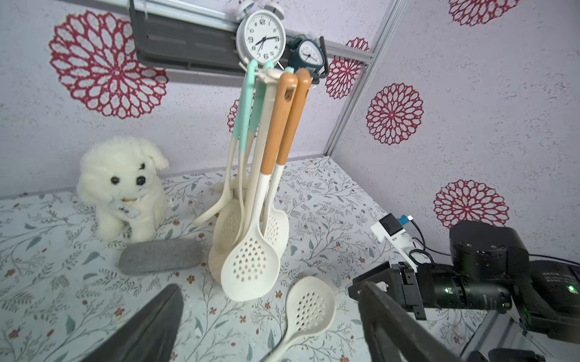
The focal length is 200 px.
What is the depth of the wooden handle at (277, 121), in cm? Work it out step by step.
Physical size ≈ 12.3 cm
Opposite edges: (264, 174), (290, 73)
Size in pixels = √((290 - 264)² + (174 - 73)²) = 104 px
Depth = focal length × physical size / size in pixels = 200 × 12.3 / 104 = 23.7 cm
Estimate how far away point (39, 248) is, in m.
0.405
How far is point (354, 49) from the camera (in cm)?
69.7
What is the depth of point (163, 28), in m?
0.396
